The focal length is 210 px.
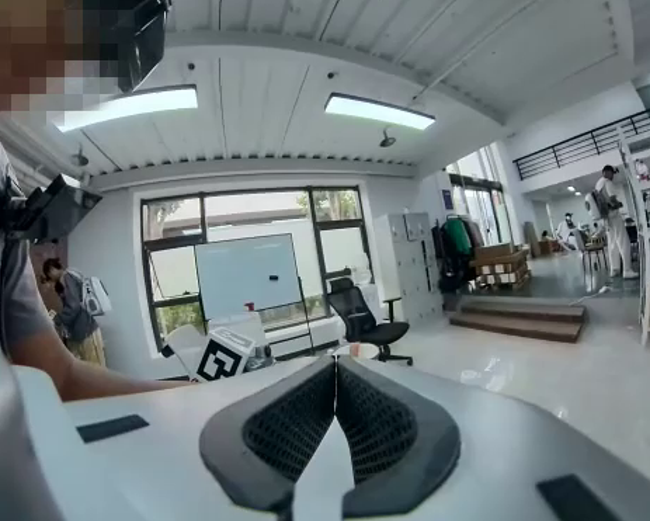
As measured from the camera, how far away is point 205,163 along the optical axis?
8.427 feet

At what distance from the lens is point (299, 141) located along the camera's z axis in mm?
2589

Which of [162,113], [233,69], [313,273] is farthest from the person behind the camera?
[313,273]

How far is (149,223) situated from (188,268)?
0.899m

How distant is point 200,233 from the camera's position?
9.386ft

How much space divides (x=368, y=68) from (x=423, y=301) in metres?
3.133

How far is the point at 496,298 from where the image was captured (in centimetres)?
270.4

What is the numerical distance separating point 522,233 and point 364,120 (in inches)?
274.81

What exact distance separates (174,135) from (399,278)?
11.347 feet

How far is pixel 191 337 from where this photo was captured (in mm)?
1499

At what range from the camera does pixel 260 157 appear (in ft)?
9.282

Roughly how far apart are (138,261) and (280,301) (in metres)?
2.065

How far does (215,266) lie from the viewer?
2353 mm

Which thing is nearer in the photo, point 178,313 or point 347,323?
point 347,323

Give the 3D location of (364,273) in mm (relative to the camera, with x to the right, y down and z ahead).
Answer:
(564, 184, 3017)

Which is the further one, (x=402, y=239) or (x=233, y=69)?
(x=402, y=239)

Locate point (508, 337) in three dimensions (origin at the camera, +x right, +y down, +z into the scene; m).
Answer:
(2.234, 0.968, 2.026)

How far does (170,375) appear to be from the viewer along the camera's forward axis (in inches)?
95.74

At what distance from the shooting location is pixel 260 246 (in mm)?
2570

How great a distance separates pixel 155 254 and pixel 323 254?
261.6cm

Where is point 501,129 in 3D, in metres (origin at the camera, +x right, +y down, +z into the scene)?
(2.460, -1.810, 2.128)

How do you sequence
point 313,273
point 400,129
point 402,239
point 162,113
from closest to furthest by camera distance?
point 162,113 < point 400,129 < point 402,239 < point 313,273

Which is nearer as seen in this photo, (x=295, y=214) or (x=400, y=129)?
(x=400, y=129)
